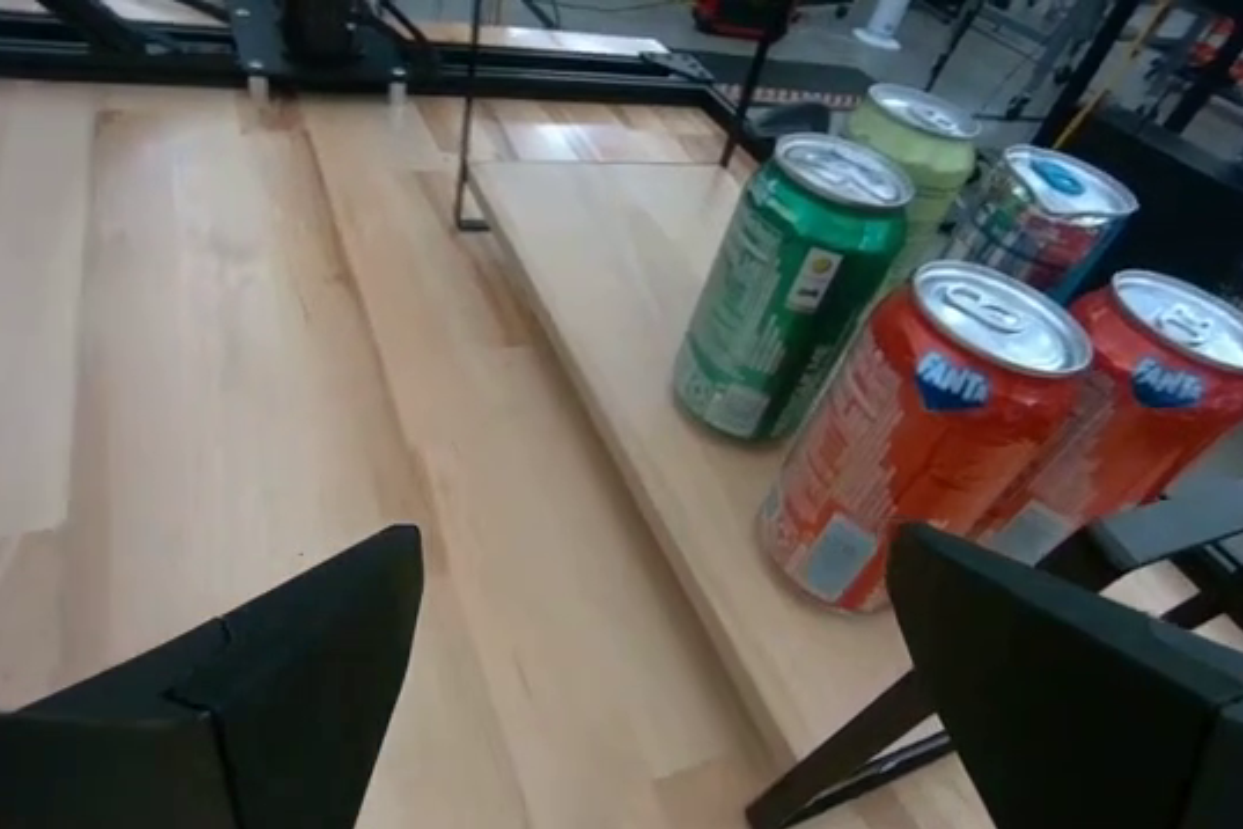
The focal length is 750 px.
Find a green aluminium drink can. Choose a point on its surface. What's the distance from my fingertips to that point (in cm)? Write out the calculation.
Where the fingertips would meet: at (668, 549), depth ≈ 10.9 cm
Green aluminium drink can: at (813, 239), depth ≈ 27.0 cm
Forward = object depth - fingertip depth = 27.0 - 10.9 = 16.1 cm
Right of the fingertips ≈ 6.8 cm
Down from the fingertips ≈ -8.5 cm
Straight-line distance = √(forward² + right² + down²) = √(16.1² + 6.8² + (-8.5)²) = 19.4 cm
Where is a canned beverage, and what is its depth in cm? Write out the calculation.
Location: (1040, 228)
Opposite edges: (982, 188), (1096, 259)
Size in pixels = √((1096 - 982)² + (259 - 188)²) = 134 px
Actual size ≈ 5.1 cm
Depth = focal length · actual size / size in pixels = 750 · 5.1 / 134 = 28.5 cm
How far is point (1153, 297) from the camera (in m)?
0.260
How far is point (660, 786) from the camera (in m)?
0.270
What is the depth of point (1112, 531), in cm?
14.6
